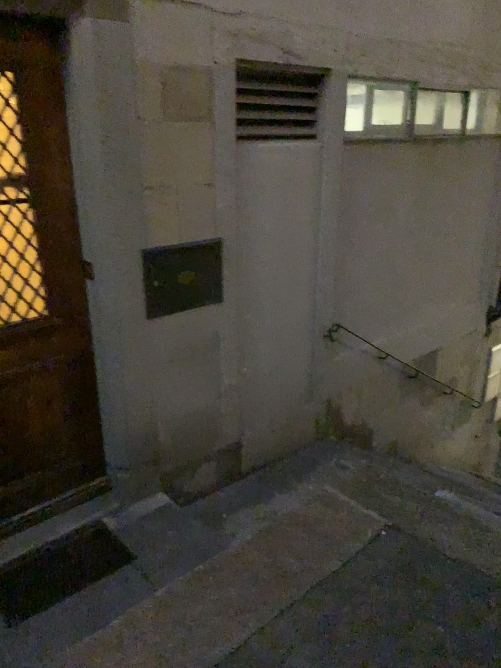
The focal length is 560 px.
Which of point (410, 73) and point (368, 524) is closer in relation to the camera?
point (368, 524)

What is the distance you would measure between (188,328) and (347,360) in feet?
4.84

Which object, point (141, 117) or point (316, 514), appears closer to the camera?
point (316, 514)

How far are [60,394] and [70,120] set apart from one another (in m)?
1.26

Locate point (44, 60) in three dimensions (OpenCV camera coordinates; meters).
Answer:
(-0.84, -1.09, 2.27)

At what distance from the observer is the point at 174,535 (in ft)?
9.02

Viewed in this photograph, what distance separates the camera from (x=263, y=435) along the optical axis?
141 inches

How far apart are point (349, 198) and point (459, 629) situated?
8.49 ft

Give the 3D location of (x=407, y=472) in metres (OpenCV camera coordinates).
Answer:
(0.94, 0.87, 3.31)

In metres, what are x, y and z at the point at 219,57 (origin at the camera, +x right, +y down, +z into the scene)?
(-0.14, -1.28, 2.63)

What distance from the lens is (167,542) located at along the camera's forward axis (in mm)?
2689

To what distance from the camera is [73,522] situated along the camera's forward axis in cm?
279

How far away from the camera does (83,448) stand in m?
2.88

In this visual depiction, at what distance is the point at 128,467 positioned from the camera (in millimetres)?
2908

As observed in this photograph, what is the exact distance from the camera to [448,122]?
159 inches

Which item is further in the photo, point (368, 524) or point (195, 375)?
point (195, 375)

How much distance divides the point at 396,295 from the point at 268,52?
6.88ft

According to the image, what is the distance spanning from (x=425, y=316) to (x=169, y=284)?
2.60 m

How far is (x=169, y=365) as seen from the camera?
115 inches

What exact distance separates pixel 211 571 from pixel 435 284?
11.3 ft

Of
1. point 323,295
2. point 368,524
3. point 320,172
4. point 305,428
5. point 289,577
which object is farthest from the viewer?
point 305,428

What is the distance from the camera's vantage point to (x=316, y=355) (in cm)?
370

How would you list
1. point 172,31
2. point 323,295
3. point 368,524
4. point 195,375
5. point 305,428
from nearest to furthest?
1. point 368,524
2. point 172,31
3. point 195,375
4. point 323,295
5. point 305,428
